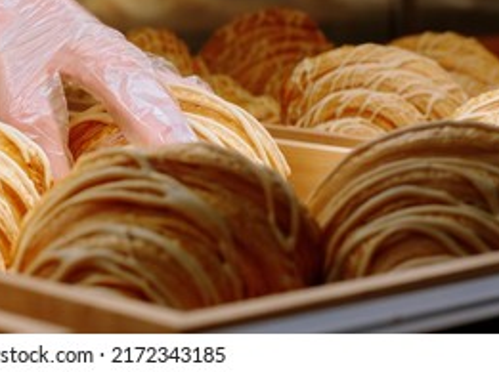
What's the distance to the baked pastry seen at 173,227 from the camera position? ~78.6 cm
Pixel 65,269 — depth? ~78.6 cm
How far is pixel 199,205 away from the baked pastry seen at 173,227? ~1.2 cm
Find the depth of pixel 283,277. ~79.4 cm
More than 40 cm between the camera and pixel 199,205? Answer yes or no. yes
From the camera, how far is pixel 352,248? ~82.2 cm
